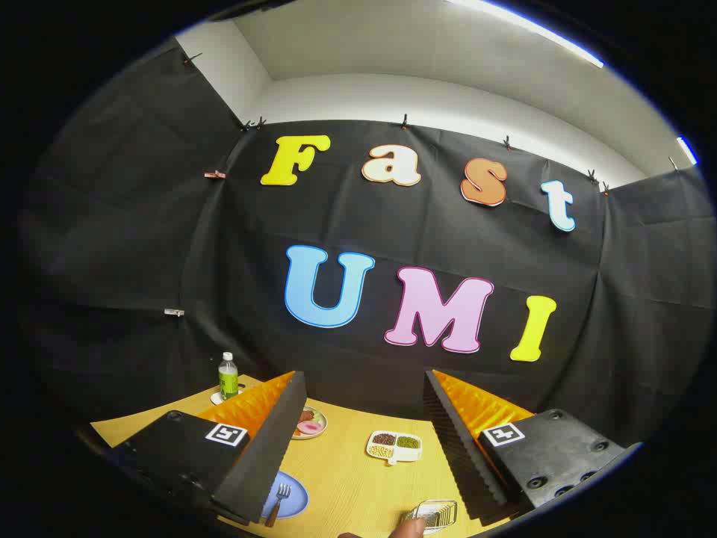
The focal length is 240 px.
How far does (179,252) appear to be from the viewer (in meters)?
0.88

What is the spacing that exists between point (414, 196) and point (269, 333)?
2.743 feet

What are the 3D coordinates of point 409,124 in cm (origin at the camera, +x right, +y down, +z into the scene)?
(22.4, -76.9, 92.7)

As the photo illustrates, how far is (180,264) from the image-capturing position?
892mm

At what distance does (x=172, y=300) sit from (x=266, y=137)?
3.364 ft

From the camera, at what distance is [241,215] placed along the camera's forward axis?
3.290ft

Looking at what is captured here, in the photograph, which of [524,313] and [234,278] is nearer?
[524,313]

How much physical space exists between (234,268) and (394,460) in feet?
3.31

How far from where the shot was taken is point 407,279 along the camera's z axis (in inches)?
33.37

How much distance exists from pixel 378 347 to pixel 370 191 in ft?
2.20

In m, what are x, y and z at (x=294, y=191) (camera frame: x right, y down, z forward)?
(-0.272, -0.377, 0.969)

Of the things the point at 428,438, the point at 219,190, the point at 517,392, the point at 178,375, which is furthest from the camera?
the point at 219,190

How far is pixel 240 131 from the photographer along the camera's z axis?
1.05 m

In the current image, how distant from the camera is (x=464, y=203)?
0.84 m

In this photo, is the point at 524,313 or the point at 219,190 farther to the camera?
the point at 219,190

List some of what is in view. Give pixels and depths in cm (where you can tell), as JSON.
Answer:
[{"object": "green bottle", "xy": [228, 376], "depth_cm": 60.7}, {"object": "small plate", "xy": [310, 423], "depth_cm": 60.4}, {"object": "wire cutlery holder", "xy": [437, 512]}, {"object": "blue plate", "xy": [293, 501]}, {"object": "yellow table", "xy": [349, 478]}]

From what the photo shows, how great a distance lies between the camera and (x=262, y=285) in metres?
0.94

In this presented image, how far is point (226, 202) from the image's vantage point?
1.03 m
